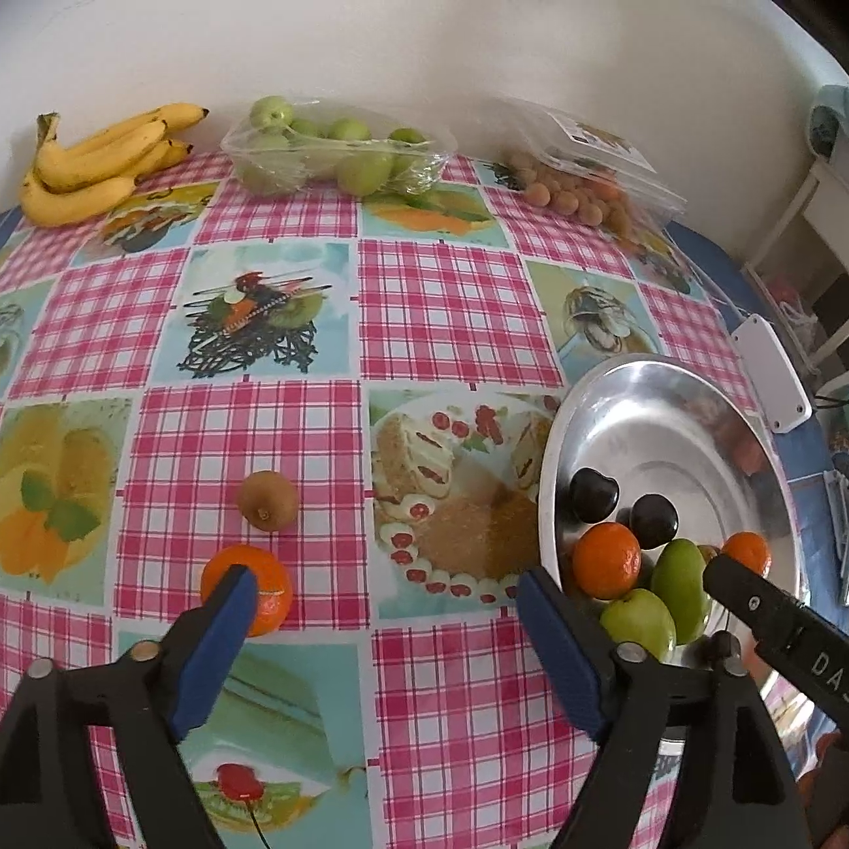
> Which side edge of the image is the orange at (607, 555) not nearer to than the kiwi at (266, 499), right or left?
left
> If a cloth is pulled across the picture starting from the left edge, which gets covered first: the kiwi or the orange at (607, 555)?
the kiwi
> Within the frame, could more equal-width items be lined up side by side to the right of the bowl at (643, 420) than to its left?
no
